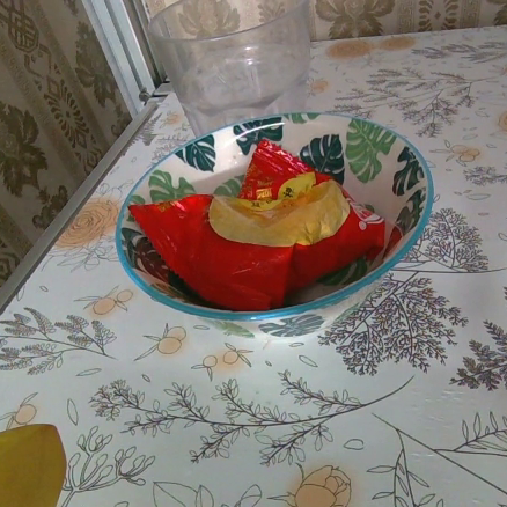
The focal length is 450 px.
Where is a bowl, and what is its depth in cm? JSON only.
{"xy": [381, 168], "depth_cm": 19.2}
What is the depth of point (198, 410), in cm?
17.8
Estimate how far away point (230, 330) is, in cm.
16.7
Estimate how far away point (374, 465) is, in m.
0.15
